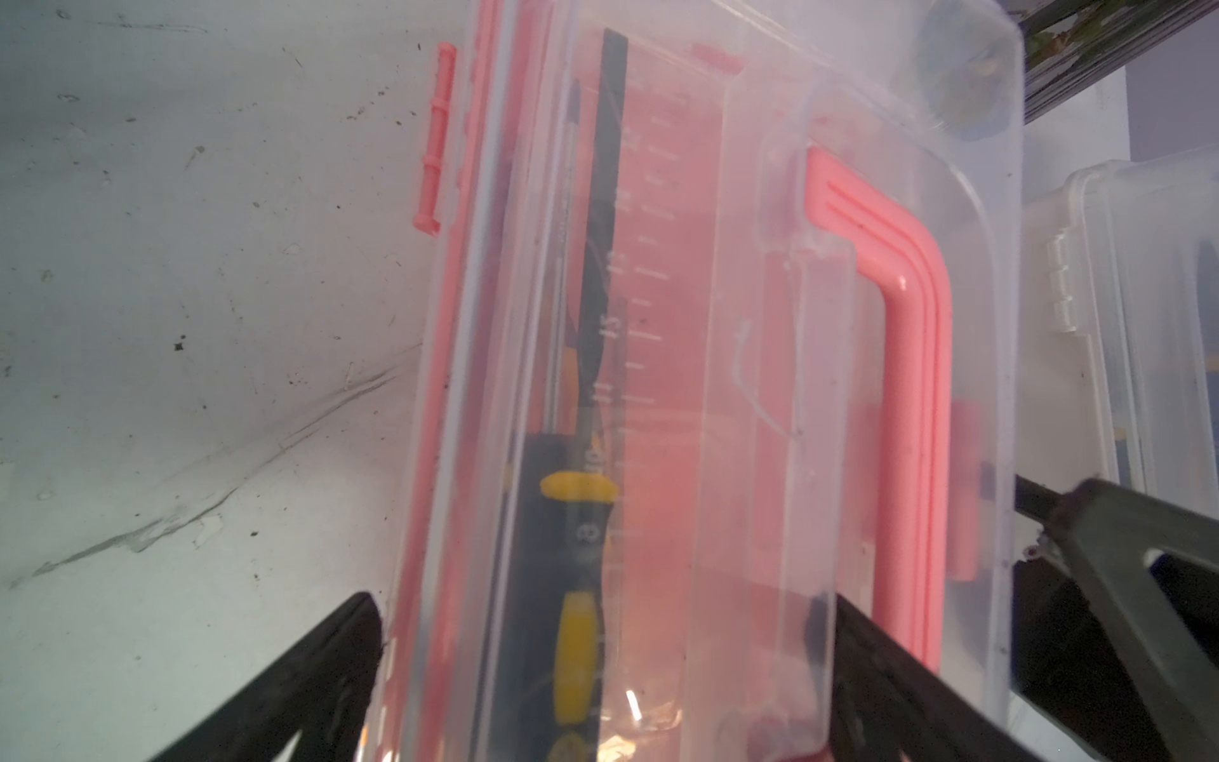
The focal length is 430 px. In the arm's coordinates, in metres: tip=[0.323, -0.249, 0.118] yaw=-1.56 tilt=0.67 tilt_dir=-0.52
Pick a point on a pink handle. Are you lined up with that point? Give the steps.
Pink handle: pixel (899, 260)
Going straight down, the gripper lands at: (518, 521)
Offset right in the picture: about 0.059 m
Offset up in the picture: about 0.073 m
Picture right, in the arm's axes = (cos(yaw), sin(yaw)) = (cos(-1.56), sin(-1.56)) = (0.011, -1.000)
Picture up, in the arm's axes = (-sin(yaw), cos(yaw)) = (1.000, 0.011)
Move = offset right * picture right + offset up * picture up = 0.059 * (0.011, -1.000) + 0.073 * (1.000, 0.011) = (0.074, -0.058) m
New position = tip + move = (0.323, -0.249) + (0.074, -0.058) = (0.397, -0.307) m
Length of the move = sqrt(0.074^2 + (-0.058)^2) = 0.094 m
Lined up (within 0.02 m)? 0.094 >= 0.02, so no
